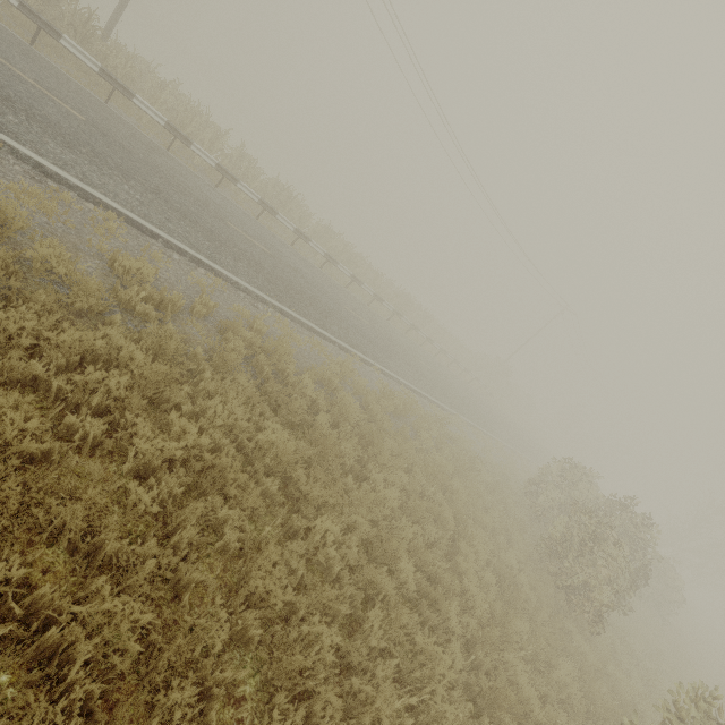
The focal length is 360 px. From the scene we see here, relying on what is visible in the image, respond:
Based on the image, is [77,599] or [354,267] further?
[354,267]

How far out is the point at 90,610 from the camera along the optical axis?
2703 mm

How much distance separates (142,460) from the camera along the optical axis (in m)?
4.12

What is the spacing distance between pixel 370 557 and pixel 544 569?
828 cm

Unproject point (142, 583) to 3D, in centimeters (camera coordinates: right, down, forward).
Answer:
(-201, 202, 331)

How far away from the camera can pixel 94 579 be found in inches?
121

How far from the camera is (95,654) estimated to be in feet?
8.82

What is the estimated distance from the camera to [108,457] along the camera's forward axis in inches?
163

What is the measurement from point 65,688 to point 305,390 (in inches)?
218

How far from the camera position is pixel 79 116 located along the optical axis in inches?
360

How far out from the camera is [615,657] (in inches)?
424

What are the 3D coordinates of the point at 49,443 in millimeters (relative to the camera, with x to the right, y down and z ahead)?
(-2839, 734, 3285)

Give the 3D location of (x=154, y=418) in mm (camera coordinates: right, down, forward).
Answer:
(-2860, 772, 4988)

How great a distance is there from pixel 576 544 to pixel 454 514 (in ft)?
17.3

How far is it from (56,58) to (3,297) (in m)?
12.5

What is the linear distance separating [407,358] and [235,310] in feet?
36.1

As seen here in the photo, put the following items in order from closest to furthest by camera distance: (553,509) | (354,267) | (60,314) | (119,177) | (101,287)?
1. (60,314)
2. (101,287)
3. (119,177)
4. (553,509)
5. (354,267)

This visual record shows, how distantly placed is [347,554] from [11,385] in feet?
15.3

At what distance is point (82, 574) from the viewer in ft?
10.3

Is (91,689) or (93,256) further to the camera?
(93,256)

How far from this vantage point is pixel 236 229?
1217cm

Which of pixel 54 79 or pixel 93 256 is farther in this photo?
pixel 54 79

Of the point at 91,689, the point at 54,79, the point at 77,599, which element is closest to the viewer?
the point at 91,689
